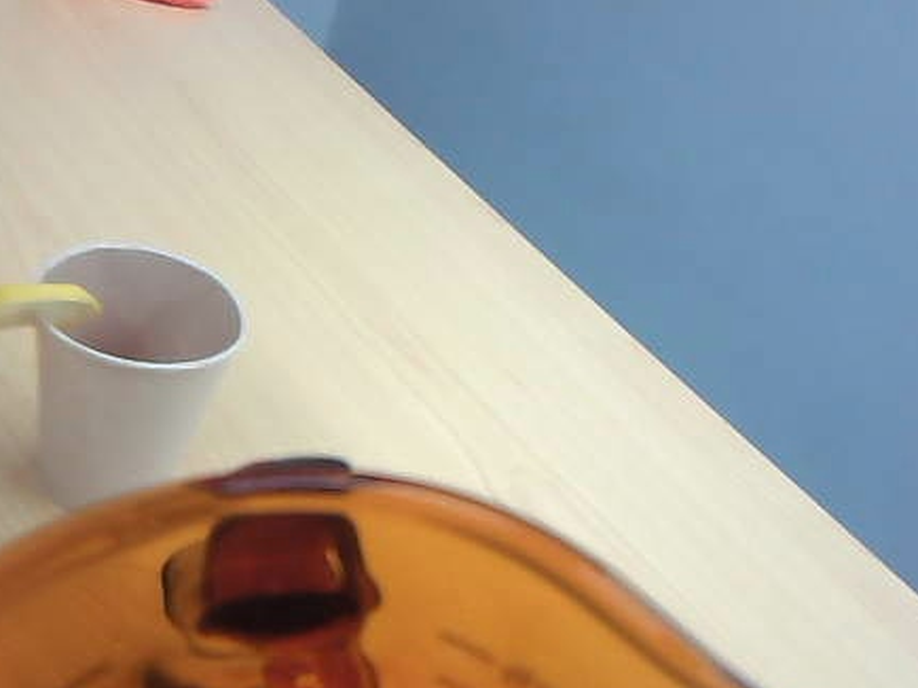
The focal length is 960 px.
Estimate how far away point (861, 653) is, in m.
0.52
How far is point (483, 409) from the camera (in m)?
0.55
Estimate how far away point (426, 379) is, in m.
0.55
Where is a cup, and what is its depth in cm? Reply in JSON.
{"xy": [125, 377], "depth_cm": 33.4}
